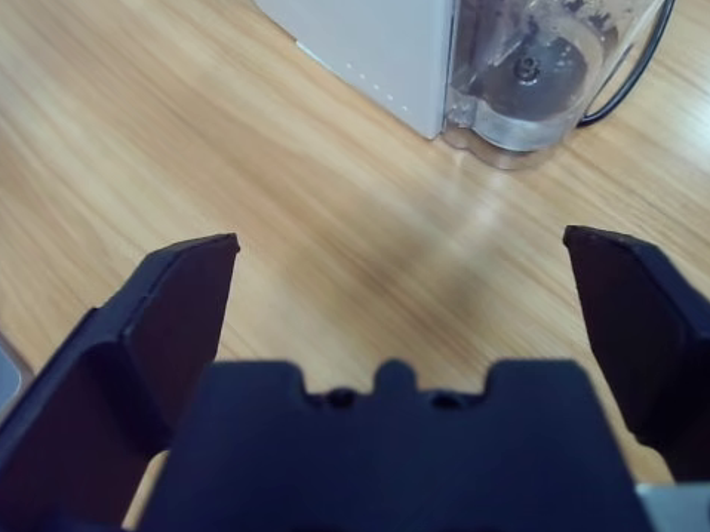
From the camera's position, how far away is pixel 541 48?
0.565ft

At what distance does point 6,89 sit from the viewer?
0.33m

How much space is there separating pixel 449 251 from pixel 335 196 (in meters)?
0.08

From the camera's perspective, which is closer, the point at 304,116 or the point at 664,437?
the point at 664,437

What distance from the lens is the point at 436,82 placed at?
0.23 m

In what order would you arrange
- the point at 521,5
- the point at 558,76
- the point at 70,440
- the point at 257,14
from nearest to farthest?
the point at 70,440, the point at 521,5, the point at 558,76, the point at 257,14

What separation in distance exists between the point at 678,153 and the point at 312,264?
0.792 feet

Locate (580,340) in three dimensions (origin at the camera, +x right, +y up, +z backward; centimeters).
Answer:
(12.9, -4.3, -24.3)

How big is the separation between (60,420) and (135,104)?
0.30 metres

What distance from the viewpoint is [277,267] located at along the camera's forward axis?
0.908ft

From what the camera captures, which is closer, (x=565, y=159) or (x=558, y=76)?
(x=558, y=76)

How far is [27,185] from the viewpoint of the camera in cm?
31.2

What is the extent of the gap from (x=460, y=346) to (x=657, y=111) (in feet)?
0.66

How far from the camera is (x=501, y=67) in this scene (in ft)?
0.64

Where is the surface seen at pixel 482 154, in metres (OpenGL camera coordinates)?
(0.080, 0.070, -0.270)

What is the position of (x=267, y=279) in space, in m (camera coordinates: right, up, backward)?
(-0.053, -0.008, -0.276)

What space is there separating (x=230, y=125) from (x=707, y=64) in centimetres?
32.4

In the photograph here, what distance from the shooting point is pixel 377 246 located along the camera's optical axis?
27.2cm

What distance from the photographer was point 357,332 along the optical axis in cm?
26.1

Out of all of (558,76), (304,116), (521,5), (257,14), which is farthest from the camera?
(257,14)

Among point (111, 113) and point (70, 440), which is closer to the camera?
point (70, 440)

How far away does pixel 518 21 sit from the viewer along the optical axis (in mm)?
165

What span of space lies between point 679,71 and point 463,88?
170 mm
